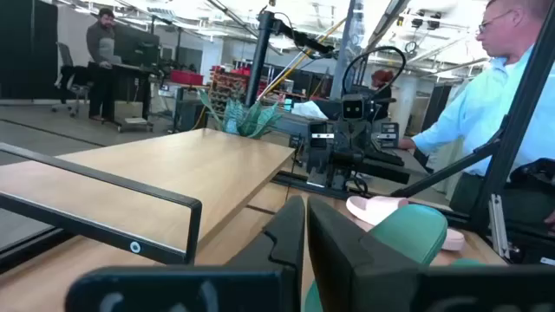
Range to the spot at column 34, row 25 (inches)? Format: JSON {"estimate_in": 129.3}
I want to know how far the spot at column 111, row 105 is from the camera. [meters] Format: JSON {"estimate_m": 3.470}
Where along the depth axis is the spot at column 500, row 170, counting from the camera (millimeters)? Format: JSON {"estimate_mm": 639}
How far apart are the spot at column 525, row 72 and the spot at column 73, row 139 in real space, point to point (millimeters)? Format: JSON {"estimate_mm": 3155}
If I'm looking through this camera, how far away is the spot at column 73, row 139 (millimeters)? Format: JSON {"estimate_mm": 2584}
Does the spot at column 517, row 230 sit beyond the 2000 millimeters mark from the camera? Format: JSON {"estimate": false}
